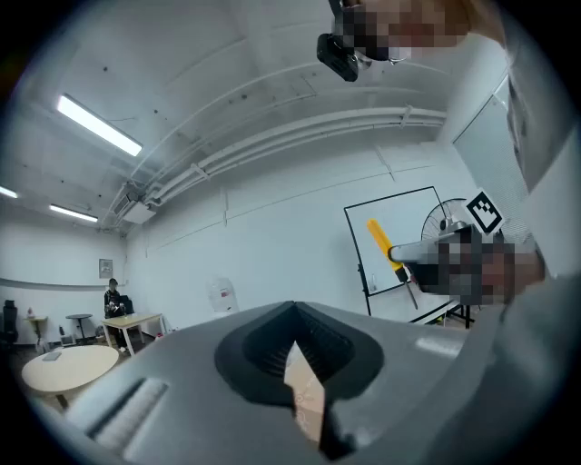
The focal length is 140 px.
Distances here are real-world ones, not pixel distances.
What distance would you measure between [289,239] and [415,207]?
56.70 inches

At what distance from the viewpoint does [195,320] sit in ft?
5.642

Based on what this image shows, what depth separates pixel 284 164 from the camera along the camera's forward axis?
1847mm

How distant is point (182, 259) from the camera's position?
195.7 cm

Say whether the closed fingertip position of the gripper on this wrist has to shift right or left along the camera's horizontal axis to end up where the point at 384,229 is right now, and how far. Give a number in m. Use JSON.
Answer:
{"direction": "right", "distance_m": 0.869}

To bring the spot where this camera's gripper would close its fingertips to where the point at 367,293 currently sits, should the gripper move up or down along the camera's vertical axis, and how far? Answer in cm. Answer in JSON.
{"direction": "down", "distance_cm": 49.7}

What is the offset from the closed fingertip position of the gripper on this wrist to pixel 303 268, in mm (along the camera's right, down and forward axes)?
(130, 351, 1437)

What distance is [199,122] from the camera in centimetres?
150.3

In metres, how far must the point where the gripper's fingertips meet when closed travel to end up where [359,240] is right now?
1.243

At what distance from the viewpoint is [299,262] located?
5.146 ft

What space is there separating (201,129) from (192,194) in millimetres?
1154

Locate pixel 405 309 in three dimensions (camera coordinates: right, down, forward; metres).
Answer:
(1.300, 0.869, 1.178)

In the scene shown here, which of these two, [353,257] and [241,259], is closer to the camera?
[353,257]

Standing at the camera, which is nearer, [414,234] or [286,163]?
[414,234]

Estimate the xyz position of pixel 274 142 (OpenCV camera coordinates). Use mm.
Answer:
(-203, -1088, 1441)

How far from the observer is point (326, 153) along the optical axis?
174.2 cm

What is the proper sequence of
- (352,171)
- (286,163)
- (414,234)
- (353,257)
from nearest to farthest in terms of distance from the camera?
(414,234)
(353,257)
(352,171)
(286,163)

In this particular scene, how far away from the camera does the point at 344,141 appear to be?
1.722 metres

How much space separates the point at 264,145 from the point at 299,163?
55.1 cm

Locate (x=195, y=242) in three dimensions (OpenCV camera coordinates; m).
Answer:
(-1.552, 0.153, 1.942)

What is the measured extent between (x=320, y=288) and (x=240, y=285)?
1023mm

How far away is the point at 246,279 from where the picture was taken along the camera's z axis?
1671 mm

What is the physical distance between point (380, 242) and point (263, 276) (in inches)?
62.93

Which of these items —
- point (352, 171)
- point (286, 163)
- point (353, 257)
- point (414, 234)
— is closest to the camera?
point (414, 234)

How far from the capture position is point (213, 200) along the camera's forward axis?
2.005m

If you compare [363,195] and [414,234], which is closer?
[414,234]

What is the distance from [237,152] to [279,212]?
3.103ft
